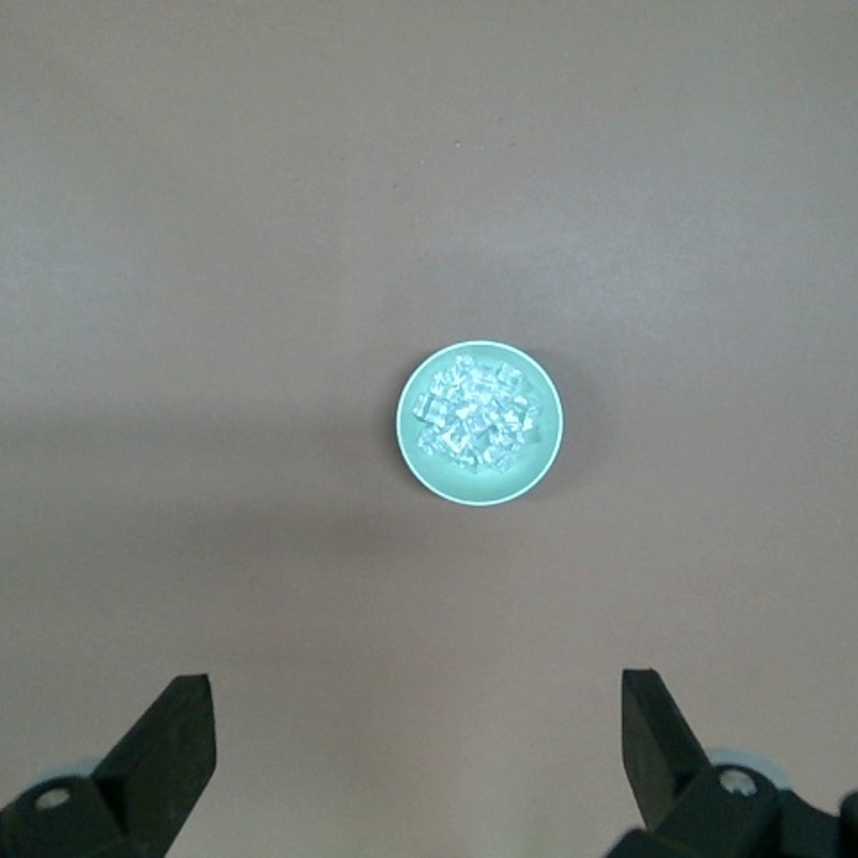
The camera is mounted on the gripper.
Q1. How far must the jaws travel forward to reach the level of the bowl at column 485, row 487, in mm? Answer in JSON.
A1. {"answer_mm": 424}

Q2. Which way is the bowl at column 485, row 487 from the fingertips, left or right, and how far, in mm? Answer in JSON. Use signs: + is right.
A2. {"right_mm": 33}

